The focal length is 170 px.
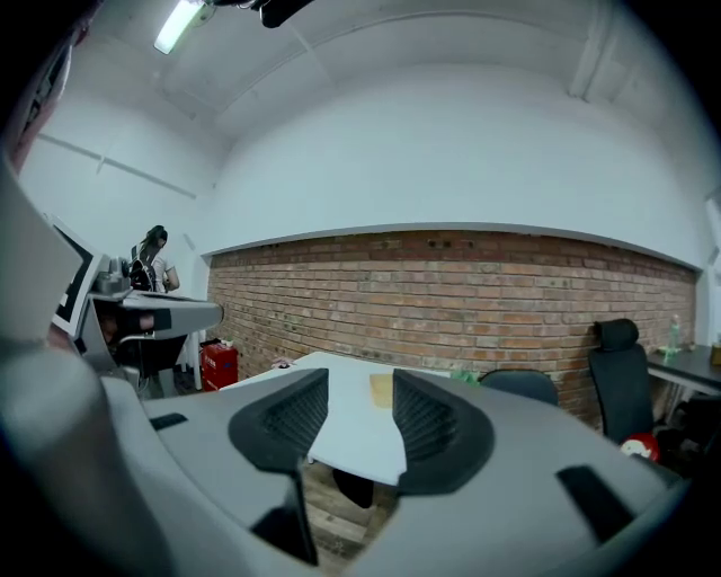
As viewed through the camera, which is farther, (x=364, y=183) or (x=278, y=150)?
(x=278, y=150)

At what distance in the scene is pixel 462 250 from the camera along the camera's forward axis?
736 mm

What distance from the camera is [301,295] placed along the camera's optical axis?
1.053 metres

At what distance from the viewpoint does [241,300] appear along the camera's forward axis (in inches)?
51.21

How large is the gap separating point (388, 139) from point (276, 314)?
132.2 centimetres

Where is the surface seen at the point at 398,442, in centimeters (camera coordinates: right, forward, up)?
(9.2, 31.5, -37.1)

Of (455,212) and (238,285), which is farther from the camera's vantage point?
(238,285)

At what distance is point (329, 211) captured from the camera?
2.834 ft

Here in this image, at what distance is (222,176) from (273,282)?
1.803 m

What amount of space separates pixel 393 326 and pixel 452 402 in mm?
786

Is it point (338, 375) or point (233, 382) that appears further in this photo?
point (233, 382)

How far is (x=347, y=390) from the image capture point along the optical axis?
0.544 metres

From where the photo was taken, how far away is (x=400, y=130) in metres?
0.760

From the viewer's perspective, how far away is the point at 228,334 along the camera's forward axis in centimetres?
135.2

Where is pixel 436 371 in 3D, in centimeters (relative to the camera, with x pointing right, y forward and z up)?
(36.2, 71.2, -40.0)

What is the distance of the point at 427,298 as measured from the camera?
0.778m

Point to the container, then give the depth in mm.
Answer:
(381, 389), 548 mm

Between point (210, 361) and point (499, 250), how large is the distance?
2208 mm
